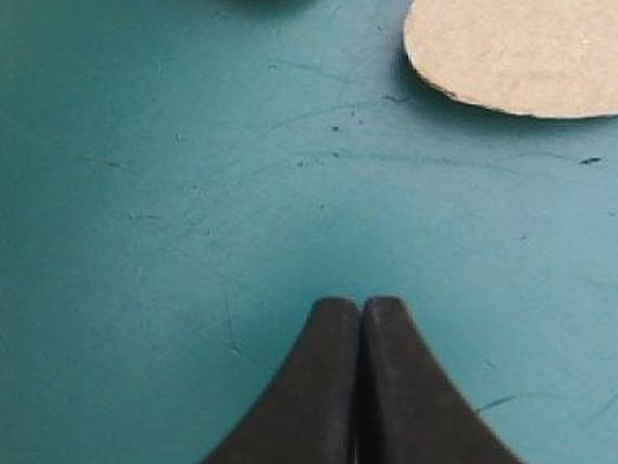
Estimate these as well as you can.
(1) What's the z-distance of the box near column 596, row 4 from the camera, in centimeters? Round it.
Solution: 24 cm
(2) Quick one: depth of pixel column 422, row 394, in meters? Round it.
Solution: 0.09 m
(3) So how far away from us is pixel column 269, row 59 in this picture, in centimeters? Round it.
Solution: 26 cm
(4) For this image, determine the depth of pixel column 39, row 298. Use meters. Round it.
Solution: 0.26 m
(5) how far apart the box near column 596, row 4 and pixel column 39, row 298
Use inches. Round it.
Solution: 8 in
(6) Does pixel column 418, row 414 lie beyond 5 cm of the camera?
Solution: yep
